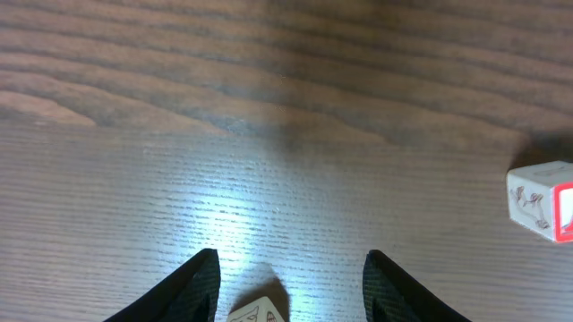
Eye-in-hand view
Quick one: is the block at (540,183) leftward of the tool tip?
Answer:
nope
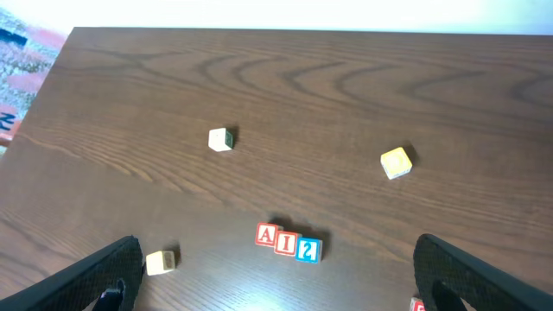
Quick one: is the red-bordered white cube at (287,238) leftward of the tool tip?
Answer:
nope
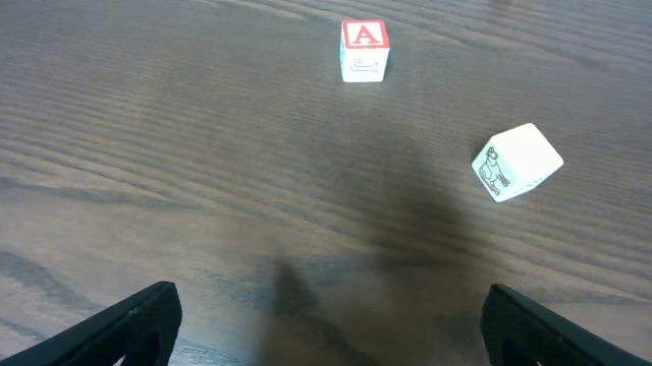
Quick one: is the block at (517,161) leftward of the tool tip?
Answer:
nope
